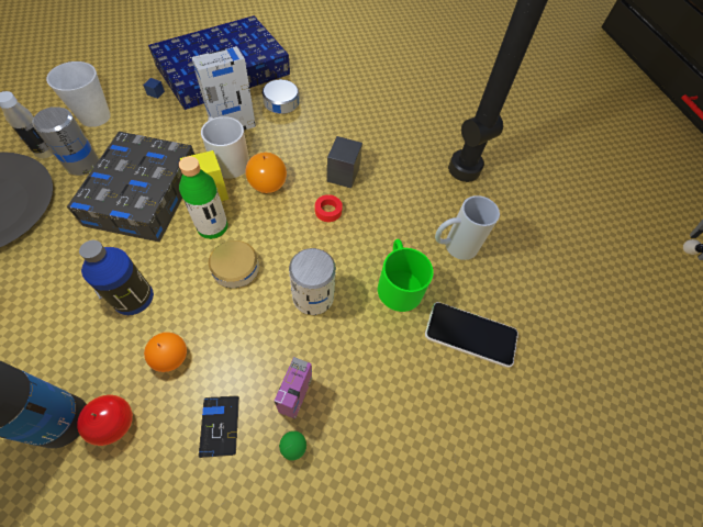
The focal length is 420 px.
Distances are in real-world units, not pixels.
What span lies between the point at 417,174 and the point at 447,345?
39.3 cm

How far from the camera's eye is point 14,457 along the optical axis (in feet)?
1.972

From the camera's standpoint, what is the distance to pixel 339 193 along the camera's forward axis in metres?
0.882

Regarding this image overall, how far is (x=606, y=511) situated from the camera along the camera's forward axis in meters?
0.618

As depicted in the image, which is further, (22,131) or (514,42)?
(22,131)

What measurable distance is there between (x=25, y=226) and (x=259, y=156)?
44.2 centimetres

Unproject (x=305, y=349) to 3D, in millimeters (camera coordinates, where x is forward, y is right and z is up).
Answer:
(709, -77, -145)

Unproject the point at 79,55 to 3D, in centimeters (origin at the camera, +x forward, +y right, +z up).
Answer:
(104.6, -67.4, 51.6)

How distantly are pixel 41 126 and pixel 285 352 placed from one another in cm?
59.7

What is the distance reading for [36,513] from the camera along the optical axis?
570 millimetres

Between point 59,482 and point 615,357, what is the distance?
89.4cm

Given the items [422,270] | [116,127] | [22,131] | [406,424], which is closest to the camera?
[406,424]

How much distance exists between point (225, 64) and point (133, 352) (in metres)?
0.553

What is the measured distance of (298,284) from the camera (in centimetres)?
65.1

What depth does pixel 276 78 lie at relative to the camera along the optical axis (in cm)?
104.9

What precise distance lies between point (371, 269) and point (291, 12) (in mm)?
857

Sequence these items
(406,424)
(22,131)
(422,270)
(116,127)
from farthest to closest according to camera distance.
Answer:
1. (116,127)
2. (22,131)
3. (422,270)
4. (406,424)

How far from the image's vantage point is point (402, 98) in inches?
41.23

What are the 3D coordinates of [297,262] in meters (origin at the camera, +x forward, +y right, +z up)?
(0.665, -0.086, 0.001)

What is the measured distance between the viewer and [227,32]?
3.420 feet

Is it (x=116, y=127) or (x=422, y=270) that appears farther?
(x=116, y=127)

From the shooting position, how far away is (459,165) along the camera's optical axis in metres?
0.898

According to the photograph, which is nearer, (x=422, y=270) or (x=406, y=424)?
(x=406, y=424)
